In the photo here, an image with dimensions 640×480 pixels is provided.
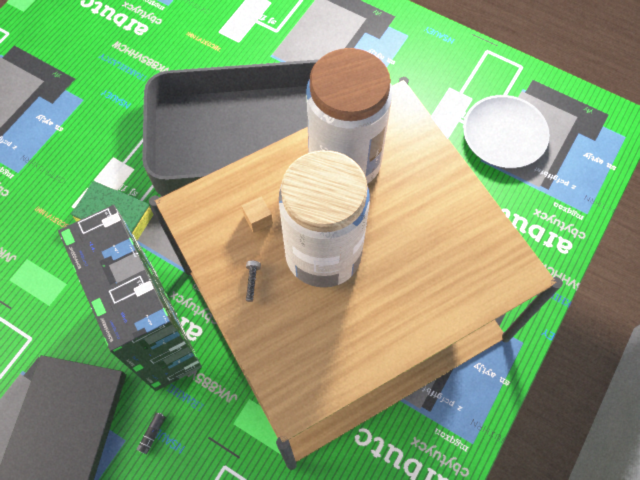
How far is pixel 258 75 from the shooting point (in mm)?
1031

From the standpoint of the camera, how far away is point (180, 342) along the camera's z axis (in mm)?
768

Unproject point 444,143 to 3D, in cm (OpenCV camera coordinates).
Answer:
(14.3, -11.1, 77.5)

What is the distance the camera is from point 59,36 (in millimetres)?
1110

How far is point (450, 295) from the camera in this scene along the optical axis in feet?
2.300

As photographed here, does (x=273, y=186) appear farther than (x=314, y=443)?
No

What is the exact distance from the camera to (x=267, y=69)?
1019 millimetres

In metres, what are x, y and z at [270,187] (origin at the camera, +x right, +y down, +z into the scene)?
(-0.055, -0.058, 0.752)

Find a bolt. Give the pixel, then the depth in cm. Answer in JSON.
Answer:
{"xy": [252, 278], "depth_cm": 69.7}

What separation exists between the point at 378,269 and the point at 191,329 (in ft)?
1.046

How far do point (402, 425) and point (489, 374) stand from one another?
13.4 centimetres

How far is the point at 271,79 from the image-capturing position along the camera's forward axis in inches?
41.04

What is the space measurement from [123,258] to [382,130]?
0.308 meters

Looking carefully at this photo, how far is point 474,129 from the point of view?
102.6cm

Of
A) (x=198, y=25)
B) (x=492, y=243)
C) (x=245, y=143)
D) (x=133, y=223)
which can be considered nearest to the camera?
(x=492, y=243)

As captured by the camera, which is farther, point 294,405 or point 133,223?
point 133,223

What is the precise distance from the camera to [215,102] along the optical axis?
1.053 metres

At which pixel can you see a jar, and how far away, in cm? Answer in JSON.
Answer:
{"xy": [324, 217], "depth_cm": 57.1}

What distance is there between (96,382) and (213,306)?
0.862ft
